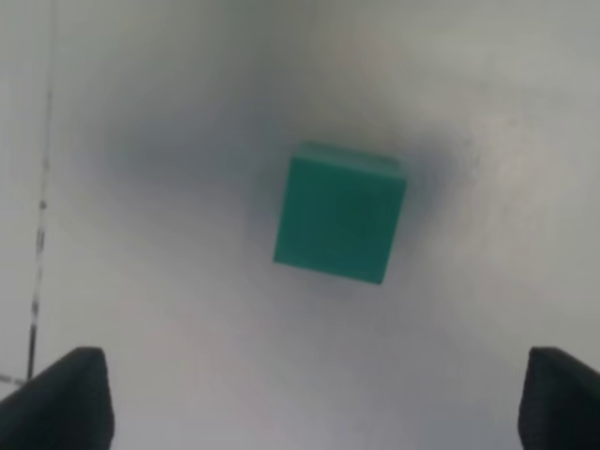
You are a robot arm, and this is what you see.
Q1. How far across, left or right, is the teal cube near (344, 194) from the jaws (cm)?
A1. Right by 1.1 cm.

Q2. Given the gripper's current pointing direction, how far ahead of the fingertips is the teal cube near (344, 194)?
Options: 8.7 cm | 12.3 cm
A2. 8.7 cm

